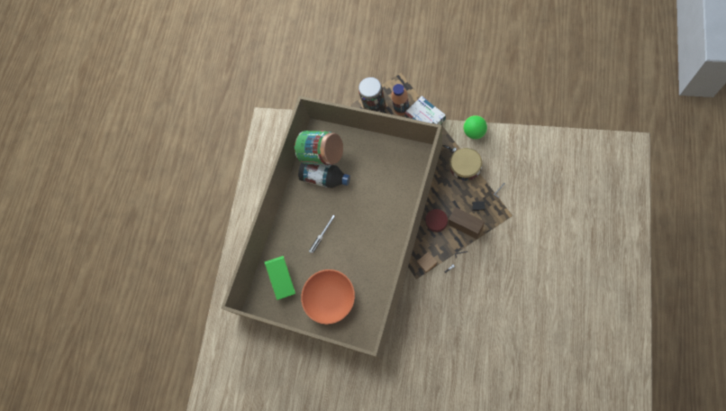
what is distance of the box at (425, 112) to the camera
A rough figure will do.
5 feet

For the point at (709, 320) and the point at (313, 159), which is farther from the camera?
the point at (709, 320)

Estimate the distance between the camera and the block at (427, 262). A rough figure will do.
5 feet

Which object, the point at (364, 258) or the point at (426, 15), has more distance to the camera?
the point at (426, 15)

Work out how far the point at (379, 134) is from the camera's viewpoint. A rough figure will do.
5 feet

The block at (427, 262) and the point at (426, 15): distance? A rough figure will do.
5 feet

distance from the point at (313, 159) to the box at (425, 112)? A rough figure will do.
1 foot

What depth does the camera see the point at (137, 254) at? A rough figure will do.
7 feet

